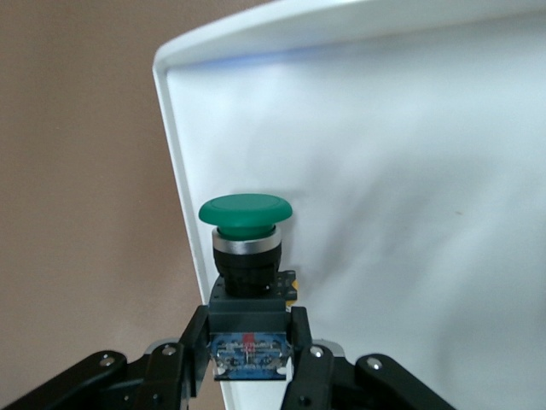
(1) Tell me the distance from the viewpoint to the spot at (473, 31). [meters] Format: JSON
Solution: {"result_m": 0.135}
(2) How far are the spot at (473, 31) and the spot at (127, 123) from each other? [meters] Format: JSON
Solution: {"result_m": 0.214}
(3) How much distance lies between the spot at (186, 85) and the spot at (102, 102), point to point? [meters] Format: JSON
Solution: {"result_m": 0.113}
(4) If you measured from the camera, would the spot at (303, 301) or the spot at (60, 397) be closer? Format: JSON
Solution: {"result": "spot at (60, 397)"}
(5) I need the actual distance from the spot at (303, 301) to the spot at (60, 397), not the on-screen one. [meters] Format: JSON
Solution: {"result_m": 0.128}
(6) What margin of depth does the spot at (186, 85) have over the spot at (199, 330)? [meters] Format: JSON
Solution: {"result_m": 0.027}
